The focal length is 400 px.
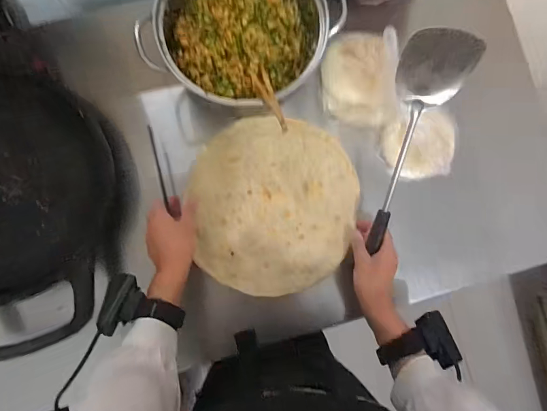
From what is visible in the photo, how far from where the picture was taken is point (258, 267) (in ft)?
2.03

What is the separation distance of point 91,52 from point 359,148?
0.53m

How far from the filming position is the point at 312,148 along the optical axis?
0.63 meters

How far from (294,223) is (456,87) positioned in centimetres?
29.3

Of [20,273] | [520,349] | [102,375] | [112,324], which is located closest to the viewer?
[102,375]

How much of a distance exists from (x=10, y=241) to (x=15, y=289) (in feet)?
0.23

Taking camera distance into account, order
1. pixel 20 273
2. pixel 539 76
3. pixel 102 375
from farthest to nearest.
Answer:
pixel 539 76 > pixel 20 273 > pixel 102 375

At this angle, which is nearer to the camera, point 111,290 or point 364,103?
point 111,290

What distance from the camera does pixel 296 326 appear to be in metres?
0.80

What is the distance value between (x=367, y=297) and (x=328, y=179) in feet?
0.62

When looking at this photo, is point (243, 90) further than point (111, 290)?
Yes

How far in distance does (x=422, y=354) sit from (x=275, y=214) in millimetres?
282

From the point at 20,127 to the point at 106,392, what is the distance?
419 mm

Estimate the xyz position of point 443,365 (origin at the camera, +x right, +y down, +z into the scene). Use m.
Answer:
(0.224, 0.211, 0.526)

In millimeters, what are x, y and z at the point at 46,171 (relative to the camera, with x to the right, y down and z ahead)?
(-349, -53, 613)

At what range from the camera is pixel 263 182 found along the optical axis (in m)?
0.63

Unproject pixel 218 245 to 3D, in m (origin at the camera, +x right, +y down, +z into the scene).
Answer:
(-0.085, 0.062, 0.610)

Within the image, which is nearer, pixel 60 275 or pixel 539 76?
pixel 60 275

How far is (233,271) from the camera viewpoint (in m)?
0.61

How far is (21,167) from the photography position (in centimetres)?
59.7

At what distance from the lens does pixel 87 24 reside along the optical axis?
0.72 metres

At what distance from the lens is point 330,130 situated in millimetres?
640

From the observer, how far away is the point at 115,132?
2.161ft
